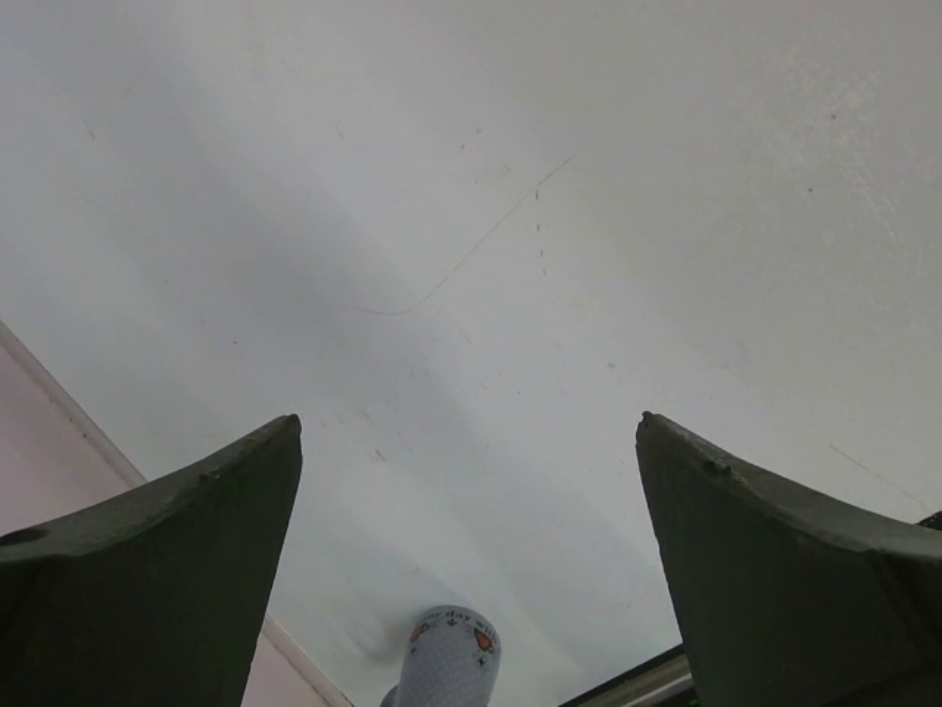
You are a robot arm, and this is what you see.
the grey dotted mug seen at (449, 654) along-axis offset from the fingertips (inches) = 0.4
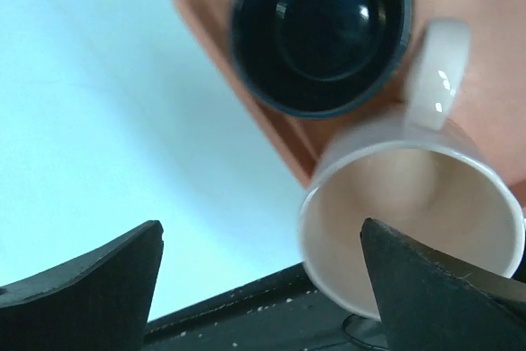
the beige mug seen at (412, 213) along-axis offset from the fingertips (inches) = 2.1
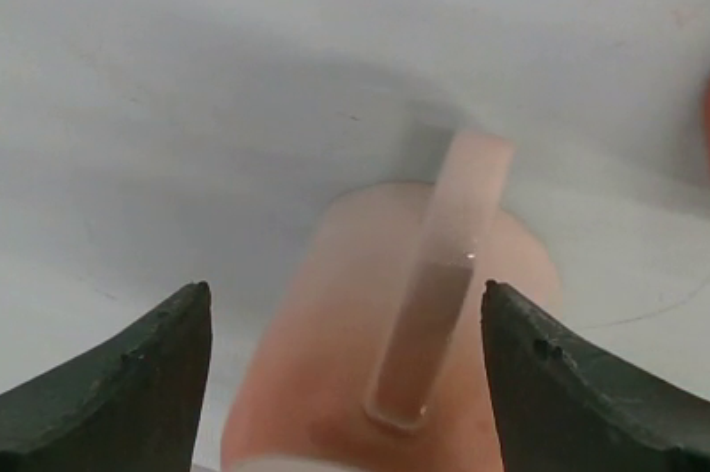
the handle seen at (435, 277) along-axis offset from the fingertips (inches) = 0.3
